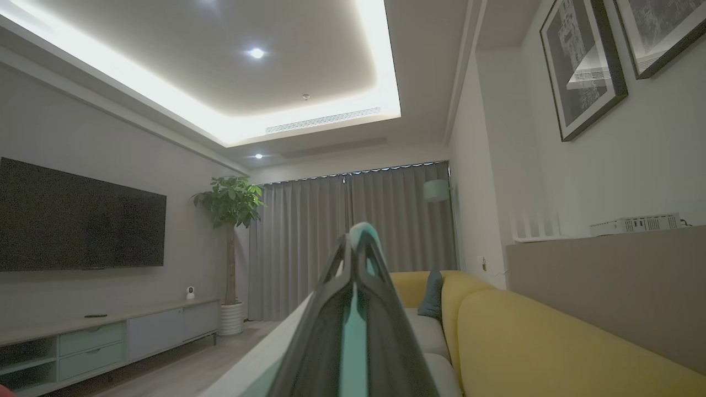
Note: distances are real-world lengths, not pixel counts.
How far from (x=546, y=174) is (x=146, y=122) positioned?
3.526 m

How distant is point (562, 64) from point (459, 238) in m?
2.338

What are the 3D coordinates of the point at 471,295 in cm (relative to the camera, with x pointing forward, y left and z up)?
(134.3, -58.8, -37.1)

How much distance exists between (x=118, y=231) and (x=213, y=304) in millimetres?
1147

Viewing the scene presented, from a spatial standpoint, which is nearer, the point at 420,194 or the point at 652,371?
the point at 652,371

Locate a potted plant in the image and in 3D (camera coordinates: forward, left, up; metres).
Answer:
[229,204], at (3.383, 1.553, 0.206)

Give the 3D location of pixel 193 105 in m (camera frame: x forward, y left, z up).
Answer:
(3.014, 1.797, 1.299)

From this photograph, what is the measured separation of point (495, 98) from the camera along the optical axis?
5.658 feet

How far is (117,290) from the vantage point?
233.0 centimetres

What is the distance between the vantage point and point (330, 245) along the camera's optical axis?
3.859 metres

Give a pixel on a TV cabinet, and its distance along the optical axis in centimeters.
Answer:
(110, 342), 191.0 centimeters

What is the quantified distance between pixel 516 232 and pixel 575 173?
1.389ft

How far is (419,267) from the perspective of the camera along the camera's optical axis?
3.625m

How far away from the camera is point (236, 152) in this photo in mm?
3801

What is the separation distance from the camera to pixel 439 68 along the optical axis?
2.264 m

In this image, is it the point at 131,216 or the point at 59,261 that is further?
the point at 131,216

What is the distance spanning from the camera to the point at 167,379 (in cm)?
204.5

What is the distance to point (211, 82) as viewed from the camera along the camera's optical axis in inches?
104.25

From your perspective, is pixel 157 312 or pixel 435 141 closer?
pixel 157 312
